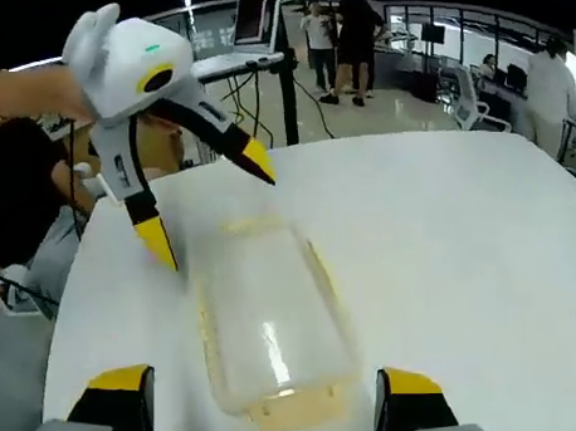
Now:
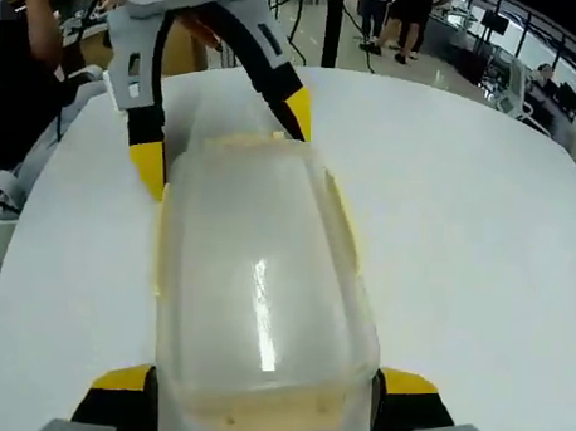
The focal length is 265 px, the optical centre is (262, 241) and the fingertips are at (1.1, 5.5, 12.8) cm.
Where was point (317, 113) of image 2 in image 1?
[290, 188]
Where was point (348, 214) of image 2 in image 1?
[326, 267]
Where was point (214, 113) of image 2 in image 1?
[206, 213]
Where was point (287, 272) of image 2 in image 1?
[290, 320]
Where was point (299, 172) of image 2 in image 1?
[288, 242]
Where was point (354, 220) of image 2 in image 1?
[333, 271]
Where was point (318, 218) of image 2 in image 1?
[308, 273]
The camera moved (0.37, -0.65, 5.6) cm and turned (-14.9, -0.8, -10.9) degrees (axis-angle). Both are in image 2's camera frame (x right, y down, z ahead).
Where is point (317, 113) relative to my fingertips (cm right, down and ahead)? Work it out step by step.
In image 1: (290, 188)
Lens distortion: too large to triangulate
Depth ≈ 23.4 cm
Right of the camera ≈ 5.4 cm
Down from the camera ≈ -12.6 cm
Offset = (right, down, depth) − fingertips = (5.4, -12.6, 23.4) − (1.1, 5.5, 12.8) = (4.3, -18.1, 10.6) cm
Between the fingers? no
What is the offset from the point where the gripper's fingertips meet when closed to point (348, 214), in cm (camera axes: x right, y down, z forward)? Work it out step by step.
In image 1: (326, 267)
Lens distortion: too large to triangulate
Depth ≈ 16.9 cm
Right of the camera ≈ 5.7 cm
Down from the camera ≈ -1.8 cm
Offset = (right, down, depth) − fingertips = (5.7, -1.8, 16.9) − (1.1, 5.5, 12.8) = (4.6, -7.3, 4.1) cm
Between the fingers? no
